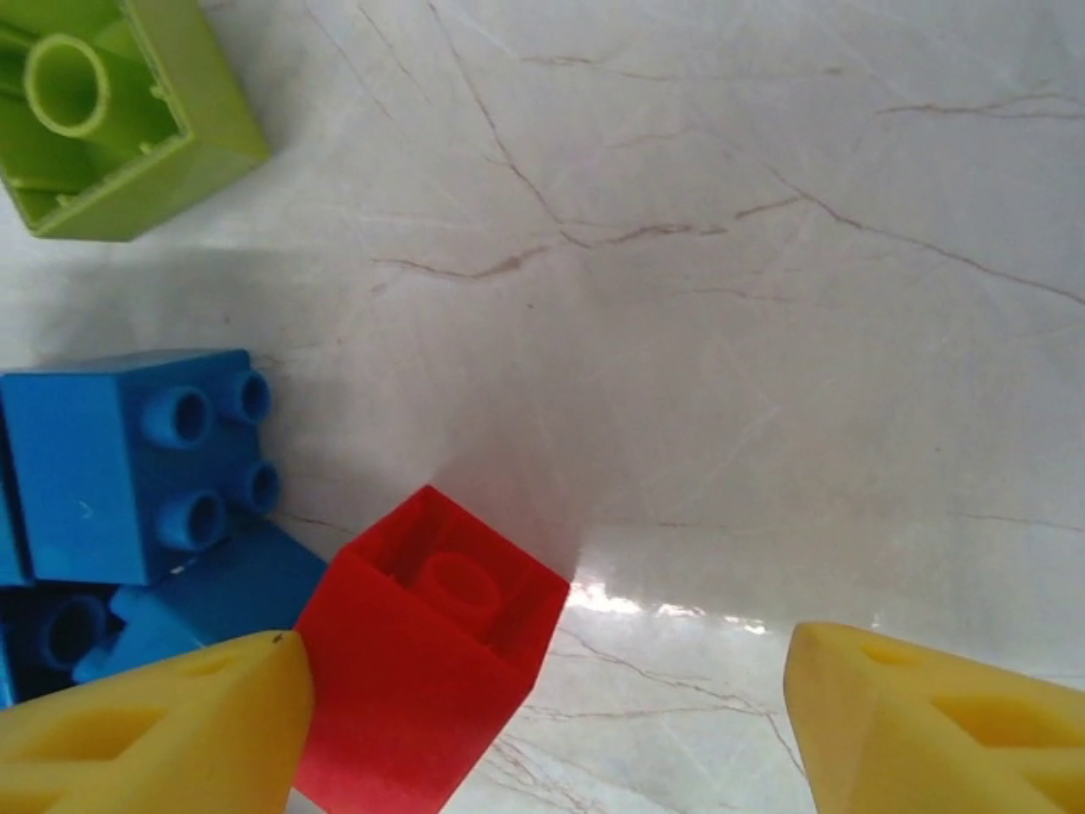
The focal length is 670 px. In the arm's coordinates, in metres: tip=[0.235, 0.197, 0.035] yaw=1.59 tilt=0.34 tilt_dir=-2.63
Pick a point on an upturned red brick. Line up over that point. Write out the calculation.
Upturned red brick: at (424, 670)
Spot straight below the gripper: (551, 640)
Error right in the image ≈ -0.016 m
Error up in the image ≈ -0.001 m
Image right, in the arm's axes = (cos(yaw), sin(yaw)) = (cos(1.59), sin(1.59)) = (-0.019, 1.000)
Image up, in the arm's axes = (-sin(yaw), cos(yaw)) = (-1.000, -0.019)
Move = error right × image right + error up × image up = -0.016 × (-0.019, 1.000) + (-0.001) × (-1.000, -0.019) = (0.001, -0.016) m
Target = tip + move = (0.235, 0.197) + (0.001, -0.016) = (0.236, 0.181) m
Distance to move = √(0.001² + (-0.016)²) = 0.016 m
Lined up already (within 0.02 m)? 0.016 < 0.02, so yes
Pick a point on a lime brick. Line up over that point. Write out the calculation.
Lime brick: at (119, 111)
Spot straight below the gripper: (551, 640)
Error right in the image ≈ -0.062 m
Error up in the image ≈ 0.077 m
Image right, in the arm's axes = (cos(yaw), sin(yaw)) = (cos(1.59), sin(1.59)) = (-0.019, 1.000)
Image up, in the arm's axes = (-sin(yaw), cos(yaw)) = (-1.000, -0.019)
Move = error right × image right + error up × image up = -0.062 × (-0.019, 1.000) + 0.077 × (-1.000, -0.019) = (-0.076, -0.063) m
Target = tip + move = (0.235, 0.197) + (-0.076, -0.063) = (0.159, 0.134) m
Distance to move = √((-0.076)² + (-0.063)²) = 0.099 m
Lined up already (within 0.02 m)? 0.099 ≥ 0.02, so no
